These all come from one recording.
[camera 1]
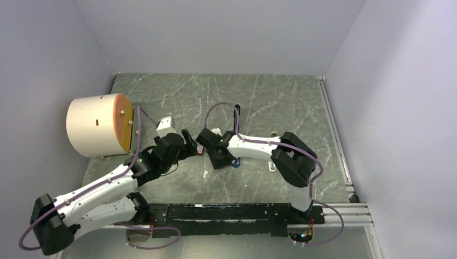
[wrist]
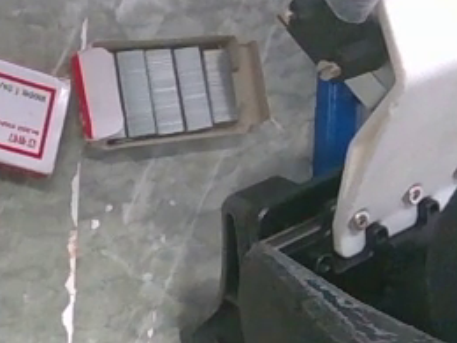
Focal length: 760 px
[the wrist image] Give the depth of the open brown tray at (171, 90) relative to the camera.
0.314m.
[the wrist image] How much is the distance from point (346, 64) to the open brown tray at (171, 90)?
0.130m.
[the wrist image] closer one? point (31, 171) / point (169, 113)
Point (31, 171).
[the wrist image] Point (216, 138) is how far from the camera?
0.333m.
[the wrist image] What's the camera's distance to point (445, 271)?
0.122m.
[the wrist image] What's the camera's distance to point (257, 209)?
0.211m.
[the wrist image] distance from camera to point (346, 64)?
0.195m.
